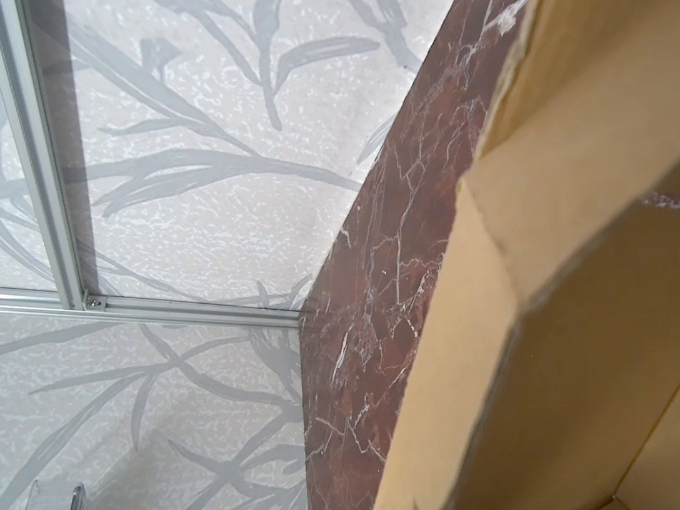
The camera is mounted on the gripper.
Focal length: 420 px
Tell me the distance between the camera and point 148,74. Use a full sentence.

The estimated depth of point 148,74 from the camera is 0.545 m.

By what amount is point 297,145 deeper than point 419,258? Use a full sentence.

With point 419,258 set to zero depth, point 297,145 sits at 0.183 m.

Farther one, point 227,200 or point 409,60? Use a full sentence.

Looking at point 227,200 and point 409,60, the one further back is point 227,200.

So how far away from us is point 220,364 in this picture? Use a full sentence.

Point 220,364 appears at a camera distance of 0.886 m.

distance camera point 253,207
Use a full sentence.

Relative to the camera, point 253,207 sits at a depth of 0.715 m.

Using depth, how far is point 419,258 from point 409,60? Use a full sentence.

Between point 419,258 and point 409,60, the distance is 0.239 m.

